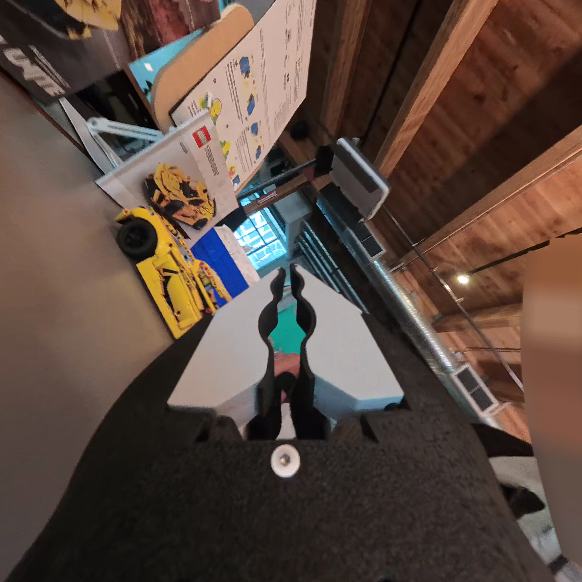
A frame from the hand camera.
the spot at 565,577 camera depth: 22.2 cm
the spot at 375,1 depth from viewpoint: 260.4 cm
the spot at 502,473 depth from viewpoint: 31.1 cm
